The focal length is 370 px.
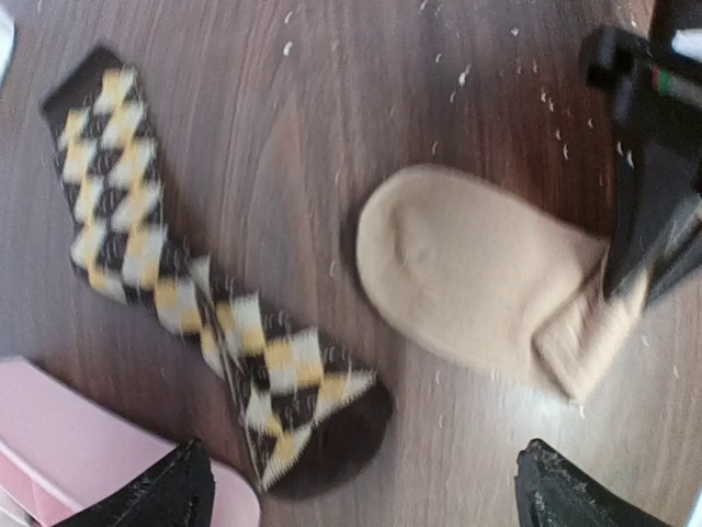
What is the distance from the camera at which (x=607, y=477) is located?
0.154m

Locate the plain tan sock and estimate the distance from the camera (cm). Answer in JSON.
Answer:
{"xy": [483, 280], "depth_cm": 15.8}

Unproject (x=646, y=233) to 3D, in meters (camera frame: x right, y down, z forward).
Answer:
(0.101, -0.015, 0.103)

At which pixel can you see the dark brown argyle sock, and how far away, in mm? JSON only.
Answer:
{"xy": [188, 286], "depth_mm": 151}

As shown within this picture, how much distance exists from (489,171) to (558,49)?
85 millimetres

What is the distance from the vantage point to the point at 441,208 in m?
0.159

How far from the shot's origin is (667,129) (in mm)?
77

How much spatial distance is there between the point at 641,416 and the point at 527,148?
0.156 m

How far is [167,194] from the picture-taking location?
174mm

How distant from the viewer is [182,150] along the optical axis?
0.173 metres

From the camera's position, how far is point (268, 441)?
14.5 centimetres

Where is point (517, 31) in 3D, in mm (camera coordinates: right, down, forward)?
(82, -127, 153)

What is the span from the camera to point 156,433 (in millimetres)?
178

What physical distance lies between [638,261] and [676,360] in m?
0.094

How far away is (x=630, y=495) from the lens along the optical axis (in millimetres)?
152

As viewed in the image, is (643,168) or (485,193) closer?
(643,168)

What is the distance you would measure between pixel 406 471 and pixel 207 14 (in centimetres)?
27.7

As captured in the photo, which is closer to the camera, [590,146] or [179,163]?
[590,146]
